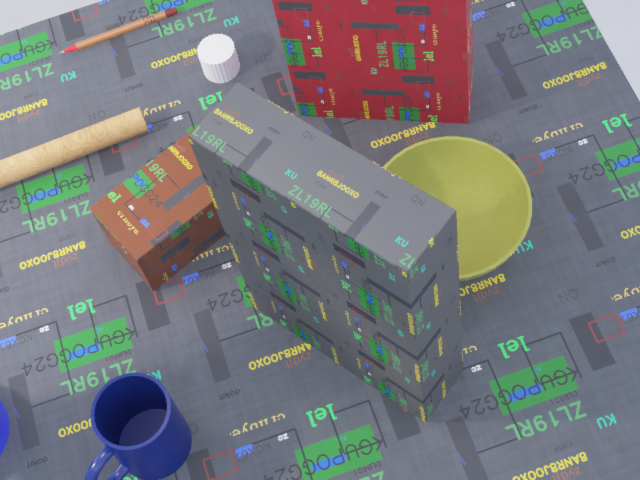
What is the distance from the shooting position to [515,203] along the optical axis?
109.1 cm

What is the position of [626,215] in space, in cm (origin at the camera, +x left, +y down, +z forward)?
(-27.4, -2.2, 110.3)

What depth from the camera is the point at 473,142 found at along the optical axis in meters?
1.099

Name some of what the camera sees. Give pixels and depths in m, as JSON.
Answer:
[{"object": "box", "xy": [337, 248], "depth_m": 0.835}, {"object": "cap", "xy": [218, 58], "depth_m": 1.199}]

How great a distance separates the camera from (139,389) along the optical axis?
102.4 cm

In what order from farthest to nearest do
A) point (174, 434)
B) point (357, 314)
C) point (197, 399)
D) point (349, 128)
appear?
point (349, 128), point (197, 399), point (174, 434), point (357, 314)

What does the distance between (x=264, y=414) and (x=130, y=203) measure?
22.2 centimetres

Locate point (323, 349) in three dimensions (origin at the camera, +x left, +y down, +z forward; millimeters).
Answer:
(-3, 94, 1063)

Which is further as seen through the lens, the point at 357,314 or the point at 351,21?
the point at 351,21

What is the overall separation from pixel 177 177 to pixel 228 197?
21.1 centimetres

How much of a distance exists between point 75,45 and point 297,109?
0.809ft

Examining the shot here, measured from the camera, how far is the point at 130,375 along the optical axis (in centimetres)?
99.8

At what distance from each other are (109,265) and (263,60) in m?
0.262

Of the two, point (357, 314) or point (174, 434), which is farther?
point (174, 434)

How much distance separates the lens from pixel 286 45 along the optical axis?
1.094 metres

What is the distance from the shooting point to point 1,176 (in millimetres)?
1177

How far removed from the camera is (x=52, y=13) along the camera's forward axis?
2405 mm

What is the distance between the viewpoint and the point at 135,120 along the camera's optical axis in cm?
118.6
